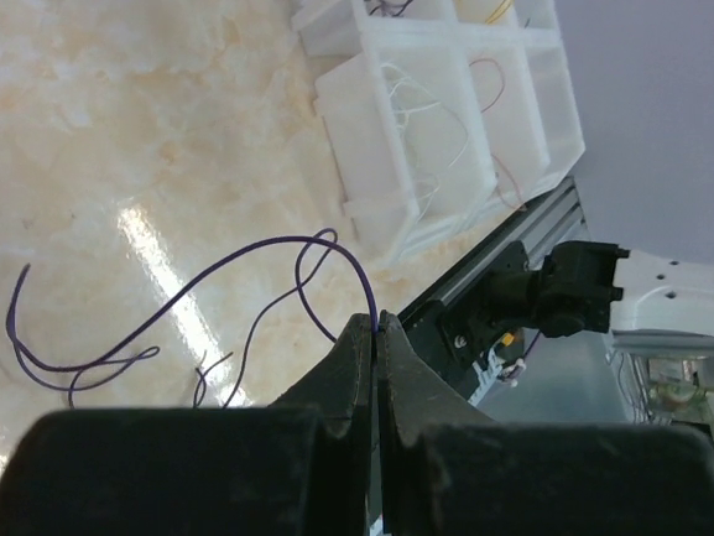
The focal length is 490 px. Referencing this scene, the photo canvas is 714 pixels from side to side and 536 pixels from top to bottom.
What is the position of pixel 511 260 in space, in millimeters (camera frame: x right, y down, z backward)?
(193, -9, -597)

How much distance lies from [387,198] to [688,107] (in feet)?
1.608

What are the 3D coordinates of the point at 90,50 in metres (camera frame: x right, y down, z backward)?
(-0.163, -0.134, -0.298)

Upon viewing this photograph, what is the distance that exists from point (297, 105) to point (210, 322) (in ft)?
0.625

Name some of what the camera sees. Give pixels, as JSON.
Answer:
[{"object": "thin purple cable", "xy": [358, 269]}]

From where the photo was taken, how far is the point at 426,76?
434mm

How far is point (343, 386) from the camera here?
0.089 metres

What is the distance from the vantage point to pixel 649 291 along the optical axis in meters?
0.415

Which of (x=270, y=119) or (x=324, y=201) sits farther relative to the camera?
(x=324, y=201)

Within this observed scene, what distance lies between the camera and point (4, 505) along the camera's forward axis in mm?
32

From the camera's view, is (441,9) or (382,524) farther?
(441,9)

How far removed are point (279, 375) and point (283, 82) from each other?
0.234m

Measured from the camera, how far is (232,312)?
1.148 feet

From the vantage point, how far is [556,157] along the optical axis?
608 mm

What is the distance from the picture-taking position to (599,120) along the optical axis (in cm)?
68.4

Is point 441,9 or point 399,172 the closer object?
point 399,172

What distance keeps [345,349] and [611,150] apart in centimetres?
71.9

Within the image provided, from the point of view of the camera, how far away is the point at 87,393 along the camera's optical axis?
0.285m
